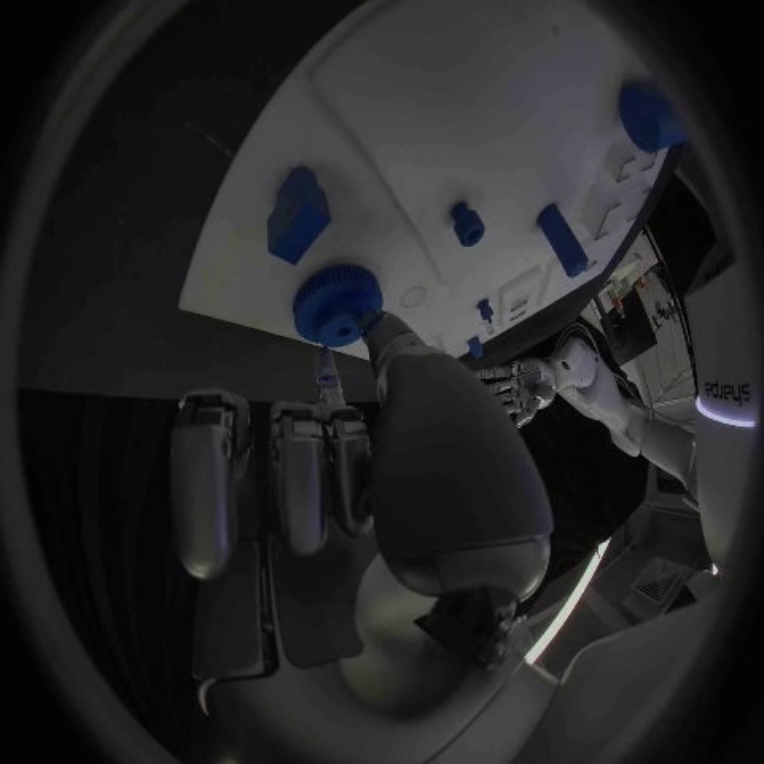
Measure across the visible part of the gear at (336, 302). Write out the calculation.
Actual span ≈ 5.2 cm
Endpoints: (310, 339), (362, 268)
Span in the image = √((362 - 310)² + (339 - 268)²) = 88 px
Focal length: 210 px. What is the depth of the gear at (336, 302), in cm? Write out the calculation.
Depth = focal length × actual span / span in the image = 210 × 5.2 / 88 = 12.4 cm
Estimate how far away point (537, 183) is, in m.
0.077
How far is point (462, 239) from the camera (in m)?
0.086
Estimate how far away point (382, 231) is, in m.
0.106
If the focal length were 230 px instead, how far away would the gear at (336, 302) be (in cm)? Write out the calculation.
Depth = focal length × actual span / span in the image = 230 × 5.2 / 88 = 13.6 cm
